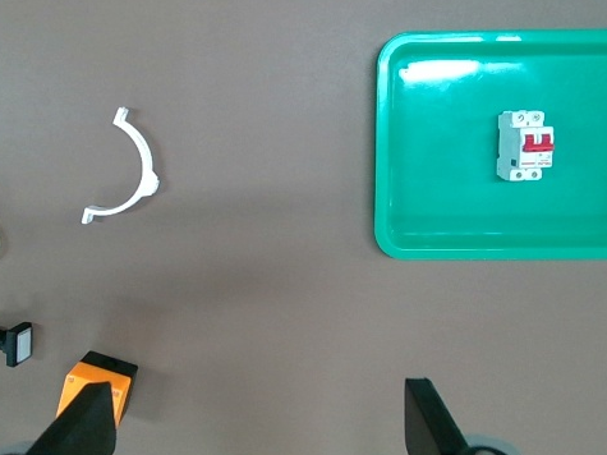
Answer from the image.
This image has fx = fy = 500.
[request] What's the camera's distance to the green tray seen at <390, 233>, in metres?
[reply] Somewhere near 0.600 metres.
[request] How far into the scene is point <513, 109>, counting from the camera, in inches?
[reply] That's 23.2 inches.
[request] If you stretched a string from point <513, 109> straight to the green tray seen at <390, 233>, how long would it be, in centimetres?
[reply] approx 20.8 centimetres
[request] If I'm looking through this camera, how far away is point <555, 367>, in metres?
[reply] Roughly 0.659 metres from the viewpoint.
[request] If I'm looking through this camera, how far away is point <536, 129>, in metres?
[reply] Looks like 0.532 metres.
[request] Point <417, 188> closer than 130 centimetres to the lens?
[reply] Yes
